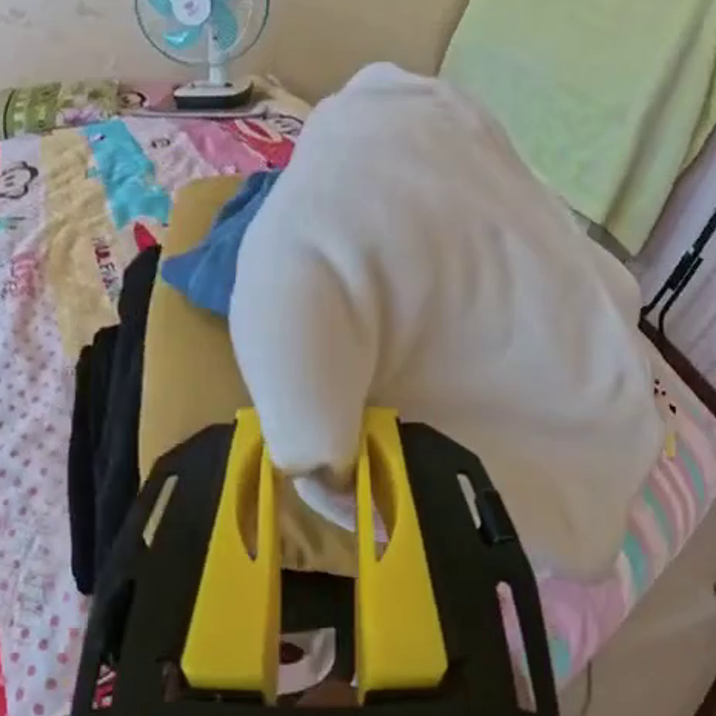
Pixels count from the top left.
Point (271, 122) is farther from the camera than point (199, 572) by 37.7 inches.
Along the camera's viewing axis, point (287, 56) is 51.8 inches out.
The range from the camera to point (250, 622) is 2.3 inches.
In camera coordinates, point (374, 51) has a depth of 58.1 inches.
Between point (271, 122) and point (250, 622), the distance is 46.4 inches.
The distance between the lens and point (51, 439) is 13.8 inches.
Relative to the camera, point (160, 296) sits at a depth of 10.6 inches.
